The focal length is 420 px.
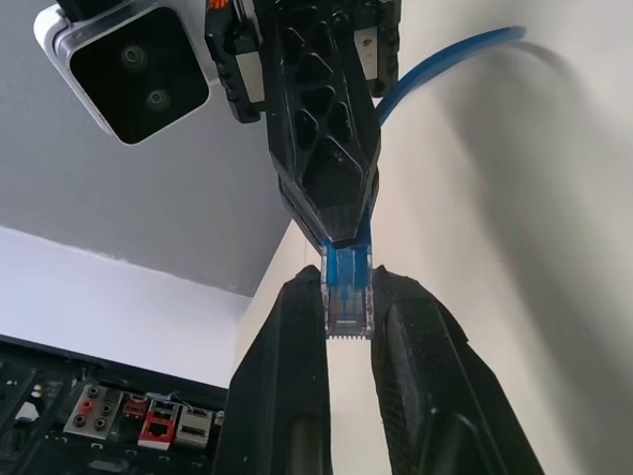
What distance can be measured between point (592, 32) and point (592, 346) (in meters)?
0.139

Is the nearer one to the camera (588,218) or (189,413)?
(588,218)

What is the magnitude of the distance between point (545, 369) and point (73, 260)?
33.97 inches

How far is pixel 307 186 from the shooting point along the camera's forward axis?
3.92 inches

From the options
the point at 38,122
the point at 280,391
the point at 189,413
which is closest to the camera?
the point at 280,391

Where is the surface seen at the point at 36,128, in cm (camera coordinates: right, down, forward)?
(-44.5, -17.5, 66.4)

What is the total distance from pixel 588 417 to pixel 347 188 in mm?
110

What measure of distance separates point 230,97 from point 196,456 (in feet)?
0.714

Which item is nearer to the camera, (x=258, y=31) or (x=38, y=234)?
(x=258, y=31)

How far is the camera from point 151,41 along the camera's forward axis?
142 mm

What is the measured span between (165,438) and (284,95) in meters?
0.244

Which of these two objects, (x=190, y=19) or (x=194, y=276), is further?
(x=194, y=276)

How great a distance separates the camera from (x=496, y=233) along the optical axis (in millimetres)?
204

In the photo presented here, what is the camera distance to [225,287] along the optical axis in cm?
87.9

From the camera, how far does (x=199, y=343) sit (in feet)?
2.575

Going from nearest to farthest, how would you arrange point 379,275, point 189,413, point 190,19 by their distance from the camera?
point 379,275
point 190,19
point 189,413

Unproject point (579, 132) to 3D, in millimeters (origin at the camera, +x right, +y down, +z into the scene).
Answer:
(109, -44, 175)

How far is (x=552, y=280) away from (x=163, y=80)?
0.164 m

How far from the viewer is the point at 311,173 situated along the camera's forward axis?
0.320 feet

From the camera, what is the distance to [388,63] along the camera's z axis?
0.480 ft

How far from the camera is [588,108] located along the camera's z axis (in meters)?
0.175

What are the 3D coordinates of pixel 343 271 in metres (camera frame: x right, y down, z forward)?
(0.006, 0.007, 0.091)

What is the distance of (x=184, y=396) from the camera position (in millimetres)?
291
